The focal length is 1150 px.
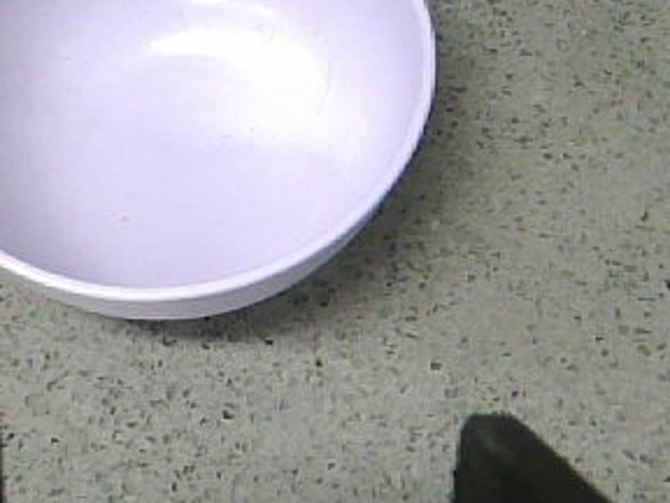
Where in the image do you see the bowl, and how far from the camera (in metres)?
(164, 73), 0.333 metres

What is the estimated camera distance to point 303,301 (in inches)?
12.36

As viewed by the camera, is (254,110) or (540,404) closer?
(540,404)

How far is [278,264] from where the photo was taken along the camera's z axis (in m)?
0.252

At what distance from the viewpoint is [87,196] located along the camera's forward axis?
311 mm

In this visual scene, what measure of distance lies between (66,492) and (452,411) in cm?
10.0

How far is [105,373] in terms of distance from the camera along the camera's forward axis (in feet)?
0.992

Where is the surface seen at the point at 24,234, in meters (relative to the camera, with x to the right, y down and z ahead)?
(-0.078, -0.004, 0.284)

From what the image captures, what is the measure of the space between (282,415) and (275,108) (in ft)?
0.289

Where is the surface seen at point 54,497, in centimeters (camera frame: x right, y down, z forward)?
(-7.0, 6.2, 28.7)

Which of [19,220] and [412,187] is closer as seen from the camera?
[19,220]

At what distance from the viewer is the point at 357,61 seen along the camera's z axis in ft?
1.022

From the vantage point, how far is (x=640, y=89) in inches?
13.91

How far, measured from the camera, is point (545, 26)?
36.3 centimetres

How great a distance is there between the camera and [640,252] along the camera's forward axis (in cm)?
32.7

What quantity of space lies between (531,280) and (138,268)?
107 millimetres

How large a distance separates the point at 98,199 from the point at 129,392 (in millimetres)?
54
